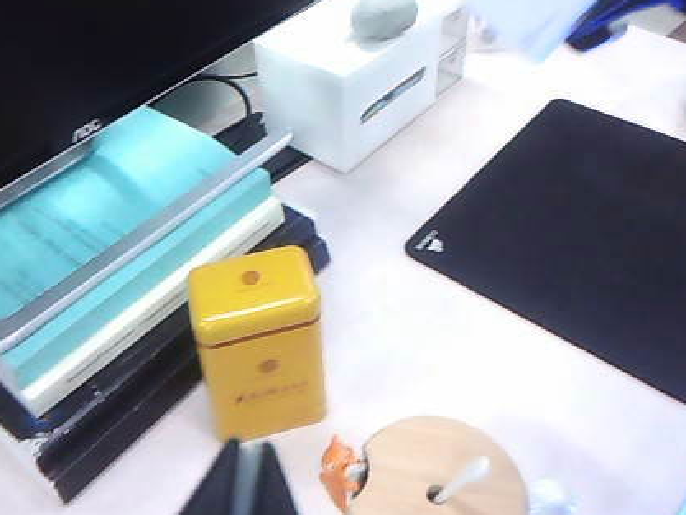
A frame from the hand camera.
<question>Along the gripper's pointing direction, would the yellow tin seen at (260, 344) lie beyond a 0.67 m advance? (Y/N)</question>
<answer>N</answer>
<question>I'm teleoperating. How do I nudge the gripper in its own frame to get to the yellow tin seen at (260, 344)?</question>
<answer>0.034 m to the left, 0.268 m down and 0.304 m forward</answer>
